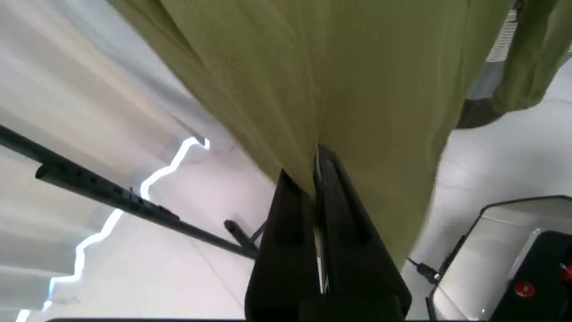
Estimate the distance between the camera and the spot at pixel (106, 132). Roughly is fine. Use a full sentence.

The spot at pixel (106, 132) appears at a camera distance of 1071 mm.

I'd like the distance from the camera to the spot at pixel (123, 229). Roughly is fine. Use a full sentence.

The distance between the lens and the spot at pixel (123, 229) is 1277 mm.

The spot at pixel (106, 132) and the spot at pixel (533, 206): distance? Roughly is fine. Use a full sentence.

Measured in 3D, the distance from the spot at pixel (106, 132) to the spot at pixel (533, 206) is 1291 mm.

Distance, the spot at pixel (79, 290) to the spot at pixel (222, 228)? Roughly is fine. Use a full sentence.

The straight-line distance between the spot at pixel (79, 290) and the spot at pixel (222, 228) is 691 mm.

Depth to the spot at pixel (217, 179), please. Roughly is fine. Use a full sentence.

The spot at pixel (217, 179) appears at a camera distance of 1235 mm.

Distance of the spot at pixel (533, 206) from the lens? Roughly is fine. Use a full sentence.

The camera sees the spot at pixel (533, 206) at a depth of 611 mm.

the depth at the spot at pixel (79, 290)? Roughly is fine. Use a full sentence.

The depth of the spot at pixel (79, 290) is 1204 mm.

Does the spot at pixel (515, 254) lie farther from the camera than the spot at pixel (222, 228)? Write 1 for yes and 0 for no.

0

